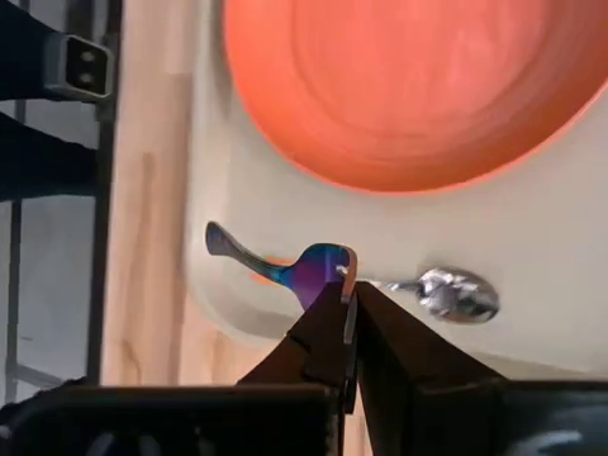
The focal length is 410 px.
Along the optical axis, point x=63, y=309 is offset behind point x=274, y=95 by 46.3 inches.
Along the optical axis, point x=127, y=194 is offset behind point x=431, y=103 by 4.6 inches.
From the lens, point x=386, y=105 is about 10.5 inches away.
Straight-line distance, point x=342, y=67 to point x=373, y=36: 1.1 inches.
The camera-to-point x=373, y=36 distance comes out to 10.6 inches.
